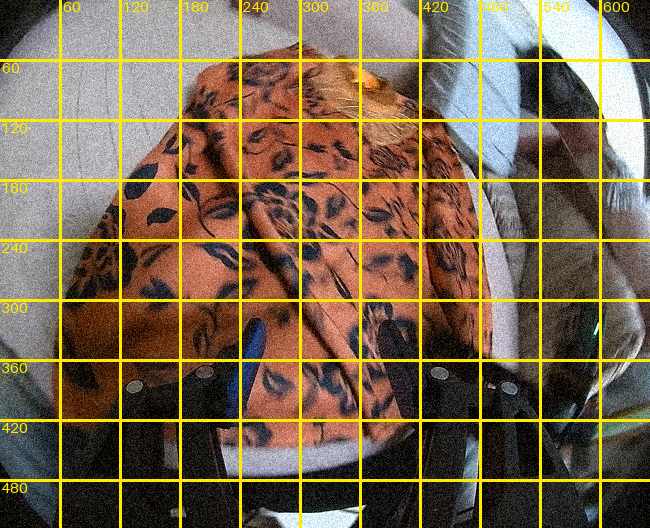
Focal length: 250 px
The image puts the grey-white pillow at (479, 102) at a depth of 373 mm.
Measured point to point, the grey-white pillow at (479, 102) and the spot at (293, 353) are 593 mm apart.
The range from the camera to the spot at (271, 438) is 147 mm.
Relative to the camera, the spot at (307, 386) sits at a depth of 156 mm.
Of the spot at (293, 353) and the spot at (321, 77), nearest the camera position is the spot at (293, 353).
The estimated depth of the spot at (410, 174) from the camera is 310 mm.
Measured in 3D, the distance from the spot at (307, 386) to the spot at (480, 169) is 685 mm.
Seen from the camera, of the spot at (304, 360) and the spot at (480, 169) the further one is the spot at (480, 169).
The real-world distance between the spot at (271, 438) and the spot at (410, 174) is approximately 336 mm.
